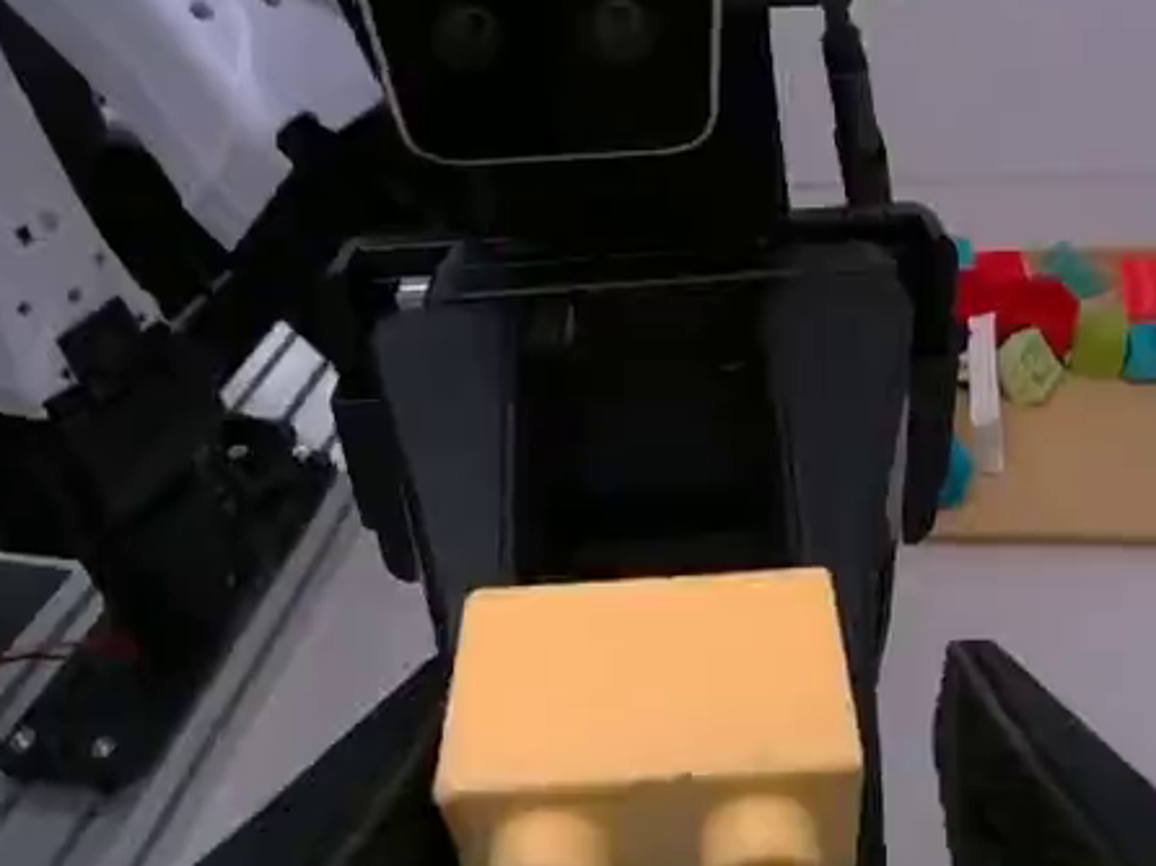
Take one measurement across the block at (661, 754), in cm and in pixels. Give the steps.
Actual size ≈ 3.1 cm
Endpoints: (441, 754), (861, 754)
Size in the image = 861 - 441 = 420 px
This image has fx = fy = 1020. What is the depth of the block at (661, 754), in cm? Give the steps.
Distance = focal length * actual size / size in the image = 1020 * 3.1 / 420 = 7.5 cm
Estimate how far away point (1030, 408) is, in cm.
60.0
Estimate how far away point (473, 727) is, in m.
0.077
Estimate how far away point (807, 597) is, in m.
0.086
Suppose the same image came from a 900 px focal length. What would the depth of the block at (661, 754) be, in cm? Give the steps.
Distance = focal length * actual size / size in the image = 900 * 3.1 / 420 = 6.6 cm
